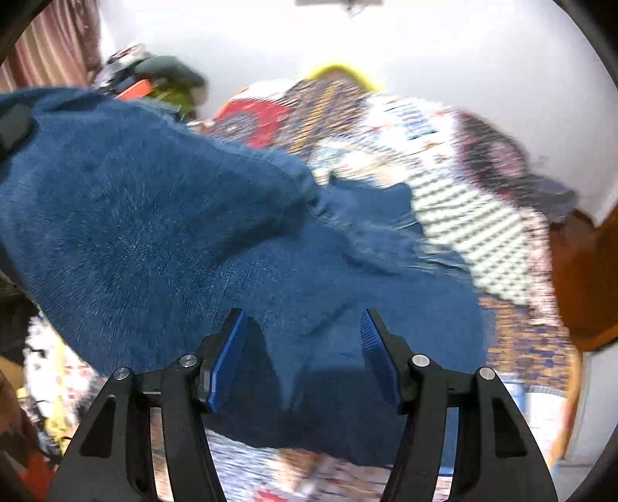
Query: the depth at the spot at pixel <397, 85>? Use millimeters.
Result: 900mm.
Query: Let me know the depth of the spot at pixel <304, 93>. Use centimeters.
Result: 44.9cm.
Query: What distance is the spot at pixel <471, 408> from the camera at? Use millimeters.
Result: 50mm.
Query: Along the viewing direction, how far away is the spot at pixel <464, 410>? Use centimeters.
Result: 5.4cm.
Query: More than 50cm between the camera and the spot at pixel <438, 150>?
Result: No.
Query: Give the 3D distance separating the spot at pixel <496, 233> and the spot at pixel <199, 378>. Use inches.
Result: 17.1in.
